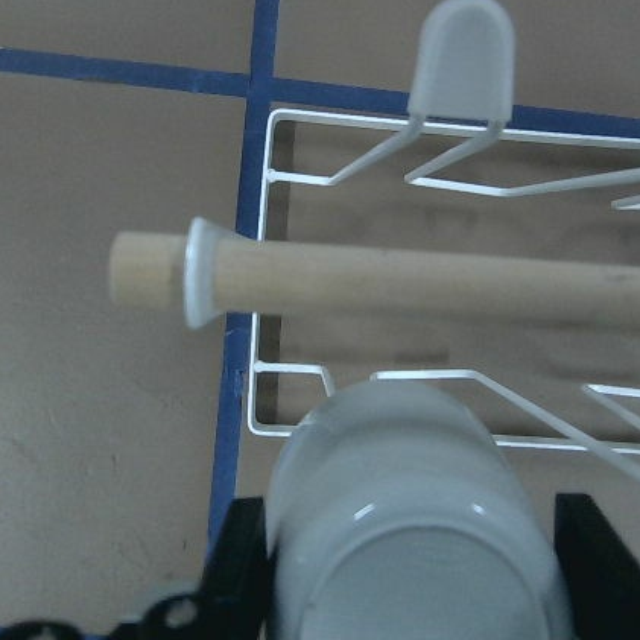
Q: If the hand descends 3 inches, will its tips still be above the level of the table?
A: Yes
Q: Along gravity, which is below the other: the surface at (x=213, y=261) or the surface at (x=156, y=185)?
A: The surface at (x=156, y=185)
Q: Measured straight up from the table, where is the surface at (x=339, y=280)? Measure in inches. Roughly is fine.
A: Approx. 7 inches
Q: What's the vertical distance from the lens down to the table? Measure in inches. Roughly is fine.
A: Approx. 12 inches
